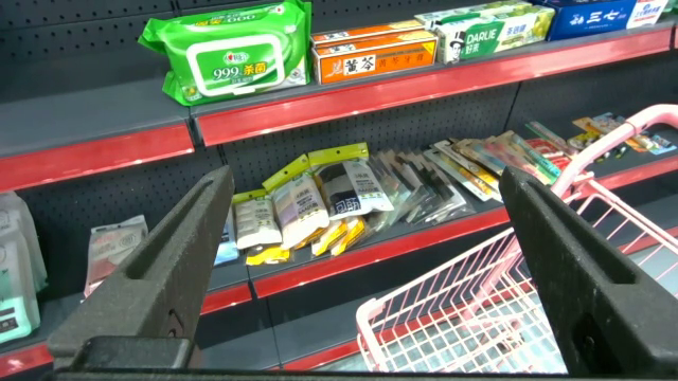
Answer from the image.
| point column 302, row 73 distance to camera | 498 millimeters |
| point column 175, row 181 distance to camera | 857 millimeters |
| point column 587, row 35 distance to camera | 626 millimeters |
